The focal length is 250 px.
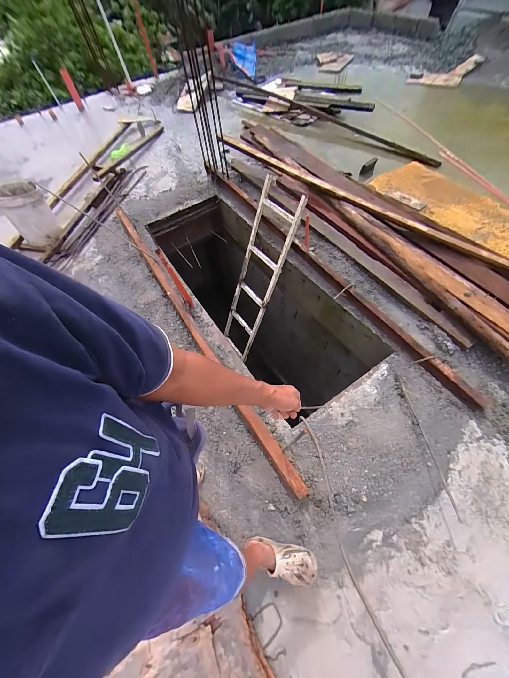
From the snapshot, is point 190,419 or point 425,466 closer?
point 190,419

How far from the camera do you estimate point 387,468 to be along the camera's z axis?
43.32 inches

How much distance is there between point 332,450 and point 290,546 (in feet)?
1.331

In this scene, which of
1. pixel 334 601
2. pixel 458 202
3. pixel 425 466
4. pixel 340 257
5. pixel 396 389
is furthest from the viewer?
pixel 458 202

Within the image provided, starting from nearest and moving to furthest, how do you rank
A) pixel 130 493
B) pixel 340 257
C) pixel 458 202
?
pixel 130 493 < pixel 340 257 < pixel 458 202

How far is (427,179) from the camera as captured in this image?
203.2 cm

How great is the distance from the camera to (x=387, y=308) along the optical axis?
1.530 metres

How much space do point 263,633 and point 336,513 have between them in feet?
1.544

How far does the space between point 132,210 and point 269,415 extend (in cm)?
201.5

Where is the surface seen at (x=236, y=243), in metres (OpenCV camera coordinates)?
(-0.155, -0.836, 2.207)

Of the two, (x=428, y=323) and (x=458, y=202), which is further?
(x=458, y=202)

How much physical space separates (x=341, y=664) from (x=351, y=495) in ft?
1.653

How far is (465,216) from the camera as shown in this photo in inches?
72.30

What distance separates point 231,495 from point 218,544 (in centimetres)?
49.0

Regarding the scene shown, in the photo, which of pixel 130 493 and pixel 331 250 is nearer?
pixel 130 493

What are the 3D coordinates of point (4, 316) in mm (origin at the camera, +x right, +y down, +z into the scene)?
(-145, -13, 146)

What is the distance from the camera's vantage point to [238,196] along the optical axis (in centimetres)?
213.8

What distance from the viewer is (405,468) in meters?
1.100

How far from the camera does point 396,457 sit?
111.8 cm

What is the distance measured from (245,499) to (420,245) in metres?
1.800

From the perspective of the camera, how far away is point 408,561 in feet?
3.172

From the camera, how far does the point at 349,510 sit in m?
1.045

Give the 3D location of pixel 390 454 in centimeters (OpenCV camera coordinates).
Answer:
(60.4, 51.3, 112.2)
